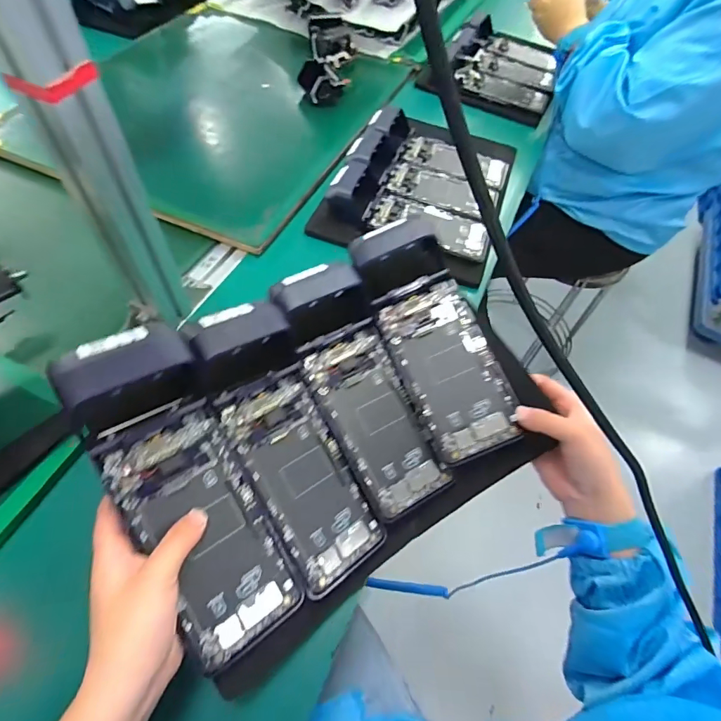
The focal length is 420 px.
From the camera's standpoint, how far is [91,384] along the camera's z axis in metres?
0.253

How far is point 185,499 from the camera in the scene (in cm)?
28.8

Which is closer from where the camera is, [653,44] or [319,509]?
[319,509]

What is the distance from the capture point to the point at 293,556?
312 millimetres

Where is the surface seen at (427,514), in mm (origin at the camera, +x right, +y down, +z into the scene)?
(58, 134, 368)

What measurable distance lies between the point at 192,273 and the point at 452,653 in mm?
1005

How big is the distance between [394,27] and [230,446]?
34.72 inches

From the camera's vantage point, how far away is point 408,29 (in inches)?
33.53

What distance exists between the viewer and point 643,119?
68.5 centimetres

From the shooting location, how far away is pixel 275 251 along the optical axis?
1.830ft

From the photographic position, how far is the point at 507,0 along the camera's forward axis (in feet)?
3.551

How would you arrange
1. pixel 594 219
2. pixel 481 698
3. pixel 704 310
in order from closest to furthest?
pixel 594 219 → pixel 481 698 → pixel 704 310

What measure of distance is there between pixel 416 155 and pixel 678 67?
0.384 m

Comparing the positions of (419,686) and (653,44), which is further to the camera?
(419,686)

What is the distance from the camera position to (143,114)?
1.253 metres

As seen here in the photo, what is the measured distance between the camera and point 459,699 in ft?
3.144

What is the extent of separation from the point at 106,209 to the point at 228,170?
4.800 feet

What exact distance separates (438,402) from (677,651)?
0.765 feet

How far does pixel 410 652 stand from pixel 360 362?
0.957 m

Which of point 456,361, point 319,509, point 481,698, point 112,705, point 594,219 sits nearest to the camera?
point 112,705

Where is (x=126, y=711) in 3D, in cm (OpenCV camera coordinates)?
(-12.8, 19.2, 23.2)

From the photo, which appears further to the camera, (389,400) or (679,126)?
(679,126)

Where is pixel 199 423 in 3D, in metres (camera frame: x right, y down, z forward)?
(-0.117, 0.046, 0.308)
